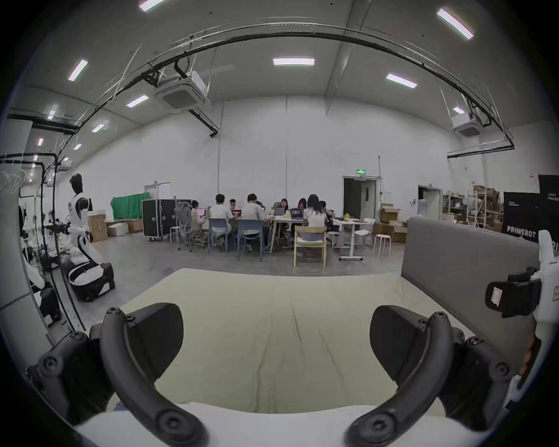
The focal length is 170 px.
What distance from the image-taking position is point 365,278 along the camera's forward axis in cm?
121.2

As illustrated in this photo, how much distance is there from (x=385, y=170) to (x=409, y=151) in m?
1.73

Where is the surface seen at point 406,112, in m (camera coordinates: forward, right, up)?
(5.068, 5.854, 5.148)

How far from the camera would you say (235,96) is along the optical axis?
5.29m

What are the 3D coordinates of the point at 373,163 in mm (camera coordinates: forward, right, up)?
(5663, 3697, 2387)

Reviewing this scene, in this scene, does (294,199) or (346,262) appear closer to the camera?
(346,262)

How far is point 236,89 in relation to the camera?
15.876 feet

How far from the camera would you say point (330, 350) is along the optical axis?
1.784 feet

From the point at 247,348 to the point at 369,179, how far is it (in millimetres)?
6793

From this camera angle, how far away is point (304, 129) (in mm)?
5627

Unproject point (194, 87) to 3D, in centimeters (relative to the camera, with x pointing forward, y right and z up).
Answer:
(218.2, -158.6, 254.5)

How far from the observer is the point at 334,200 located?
5927mm

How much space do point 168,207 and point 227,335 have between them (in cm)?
527.7

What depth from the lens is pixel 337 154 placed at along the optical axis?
5.70 m

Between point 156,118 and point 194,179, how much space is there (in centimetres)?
406.4

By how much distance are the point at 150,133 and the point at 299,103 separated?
714.1cm

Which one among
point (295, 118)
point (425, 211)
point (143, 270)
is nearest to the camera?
point (143, 270)

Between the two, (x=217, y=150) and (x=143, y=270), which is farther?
(x=217, y=150)

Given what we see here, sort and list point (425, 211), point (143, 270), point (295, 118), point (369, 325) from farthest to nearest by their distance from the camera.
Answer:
point (295, 118), point (425, 211), point (143, 270), point (369, 325)

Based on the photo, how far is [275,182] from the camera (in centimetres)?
593.3

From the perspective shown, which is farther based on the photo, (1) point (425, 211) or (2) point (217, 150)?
(2) point (217, 150)

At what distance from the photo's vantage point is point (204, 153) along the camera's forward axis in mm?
5894

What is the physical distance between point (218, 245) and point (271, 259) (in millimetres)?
1702
